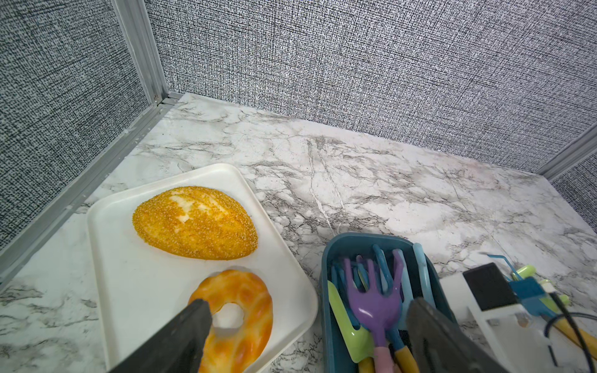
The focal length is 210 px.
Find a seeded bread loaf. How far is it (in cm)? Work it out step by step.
Location: (194, 222)
Edges: (133, 214), (255, 230)
Apparent span = sqrt((255 - 133)^2 + (230 - 214)^2) = 123 px
True span ≈ 16.4 cm
Distance = focal length * true span / apparent span = 210 * 16.4 / 123 = 28.0 cm
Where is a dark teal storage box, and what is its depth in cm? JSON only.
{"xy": [361, 238], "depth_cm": 29.9}
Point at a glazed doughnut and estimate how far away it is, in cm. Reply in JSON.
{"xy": [239, 316], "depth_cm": 26.0}
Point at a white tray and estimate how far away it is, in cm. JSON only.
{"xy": [129, 283], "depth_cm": 25.8}
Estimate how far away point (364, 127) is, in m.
0.60
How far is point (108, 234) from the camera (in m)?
0.29
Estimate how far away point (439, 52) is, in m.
0.48
